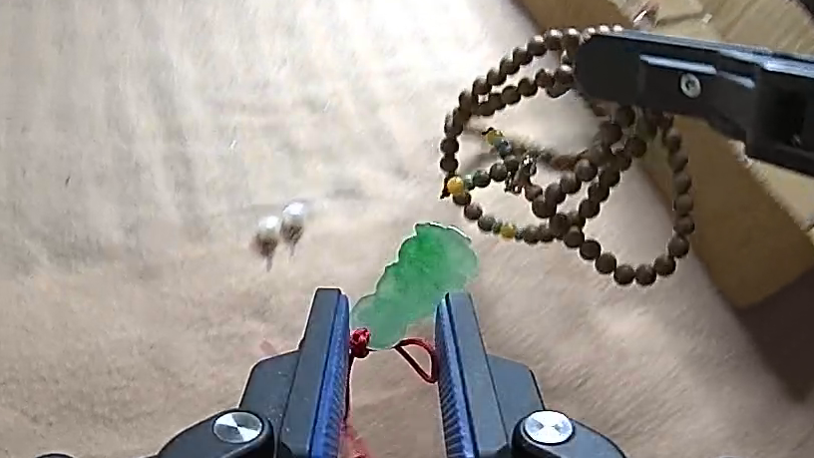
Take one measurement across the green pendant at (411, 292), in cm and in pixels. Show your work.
Actual size: about 3.1 cm
Edge pixels: (369, 345), (460, 233)
Apparent size = sqrt((460 - 369)^2 + (345 - 233)^2) = 144 px
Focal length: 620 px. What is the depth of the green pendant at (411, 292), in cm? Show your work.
Depth = focal length * actual size / apparent size = 620 * 3.1 / 144 = 13.3 cm
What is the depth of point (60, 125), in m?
0.223
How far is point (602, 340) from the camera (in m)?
0.233
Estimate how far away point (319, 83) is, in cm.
27.0
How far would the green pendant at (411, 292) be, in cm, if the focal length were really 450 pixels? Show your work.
Depth = focal length * actual size / apparent size = 450 * 3.1 / 144 = 9.7 cm
